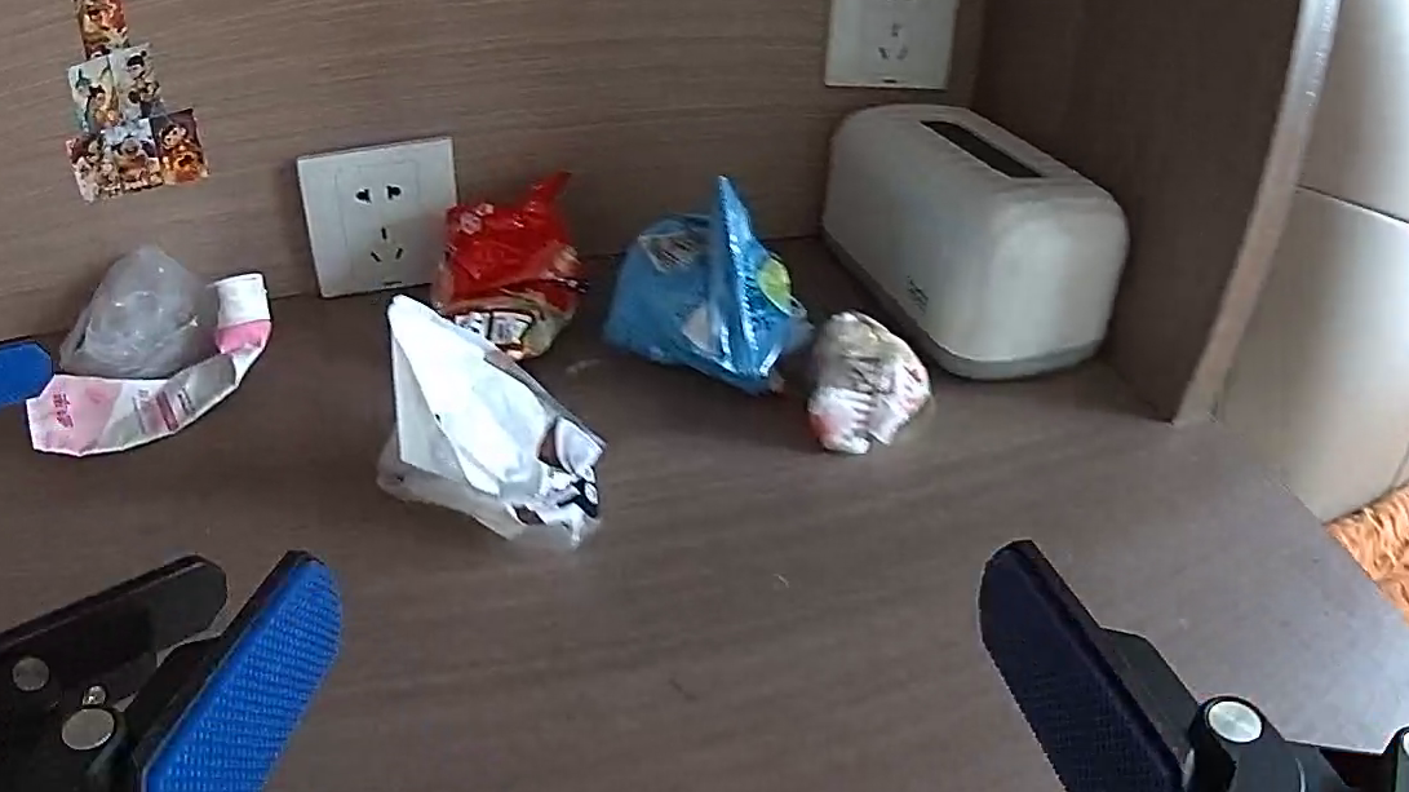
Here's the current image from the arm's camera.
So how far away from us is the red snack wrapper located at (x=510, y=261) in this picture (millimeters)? That's 371 millimeters.
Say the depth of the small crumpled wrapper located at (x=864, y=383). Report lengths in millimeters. The small crumpled wrapper located at (x=864, y=383) sits about 313 millimeters away.
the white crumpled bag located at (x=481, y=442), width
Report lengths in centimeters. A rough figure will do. Maybe 7 centimeters.
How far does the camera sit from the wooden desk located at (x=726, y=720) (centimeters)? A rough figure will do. 22 centimeters or so.
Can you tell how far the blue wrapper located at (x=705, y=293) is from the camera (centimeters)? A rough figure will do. 33 centimeters.
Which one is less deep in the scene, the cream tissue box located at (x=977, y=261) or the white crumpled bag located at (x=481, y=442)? The white crumpled bag, it seems.
